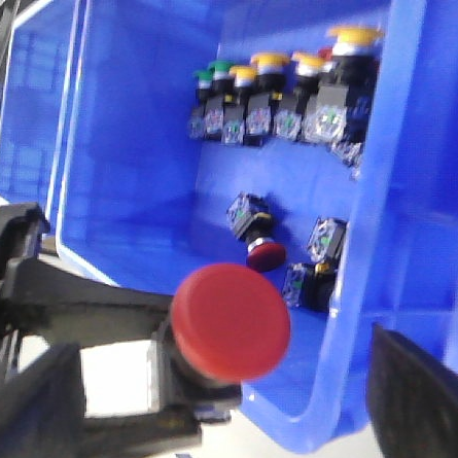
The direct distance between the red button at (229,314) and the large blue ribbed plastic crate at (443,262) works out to 12.6 centimetres.
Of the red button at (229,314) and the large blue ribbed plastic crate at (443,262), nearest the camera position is the red button.
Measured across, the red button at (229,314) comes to 3.7 centimetres.
